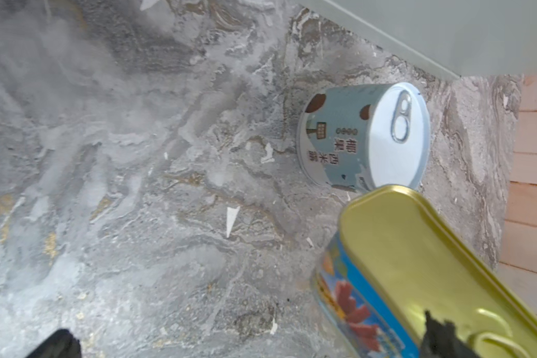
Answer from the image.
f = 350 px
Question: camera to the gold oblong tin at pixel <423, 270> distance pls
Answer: 0.147 m

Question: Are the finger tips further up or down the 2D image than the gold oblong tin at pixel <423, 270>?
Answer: down

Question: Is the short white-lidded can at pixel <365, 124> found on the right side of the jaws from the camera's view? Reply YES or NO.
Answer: YES

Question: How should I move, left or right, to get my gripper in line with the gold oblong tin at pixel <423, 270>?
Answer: right

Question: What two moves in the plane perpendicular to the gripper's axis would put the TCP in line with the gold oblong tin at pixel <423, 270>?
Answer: 0.076 m to the right and 0.022 m down

